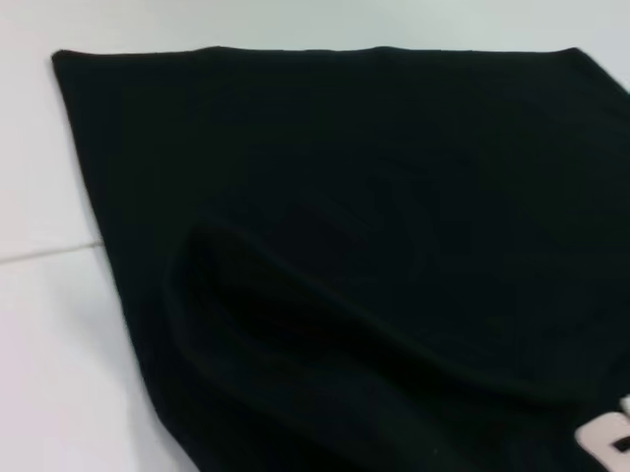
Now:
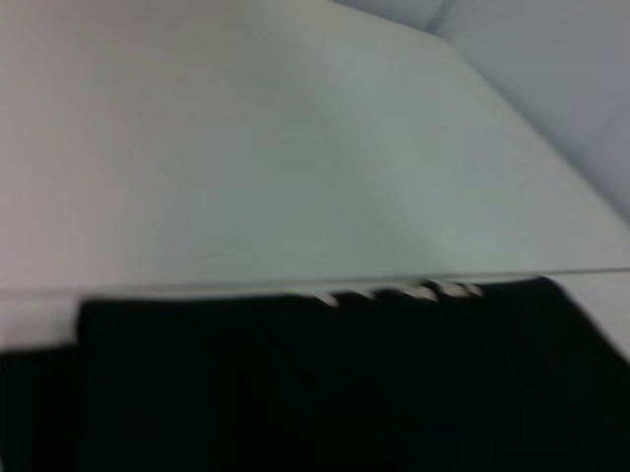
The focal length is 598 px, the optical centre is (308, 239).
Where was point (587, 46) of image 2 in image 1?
out of view
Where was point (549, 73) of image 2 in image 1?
out of view
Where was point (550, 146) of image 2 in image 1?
out of view
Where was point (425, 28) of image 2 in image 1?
out of view
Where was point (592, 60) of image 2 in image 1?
out of view
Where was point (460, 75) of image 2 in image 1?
out of view
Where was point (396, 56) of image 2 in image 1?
out of view
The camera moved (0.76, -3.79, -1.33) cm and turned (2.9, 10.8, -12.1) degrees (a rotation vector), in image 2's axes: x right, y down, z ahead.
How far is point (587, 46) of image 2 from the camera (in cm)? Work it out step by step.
Match in image 1: out of view, so can't triangulate
Estimated depth ≈ 91.7 cm
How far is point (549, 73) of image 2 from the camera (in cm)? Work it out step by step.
Match in image 1: out of view, so can't triangulate
Estimated depth ≈ 96.1 cm
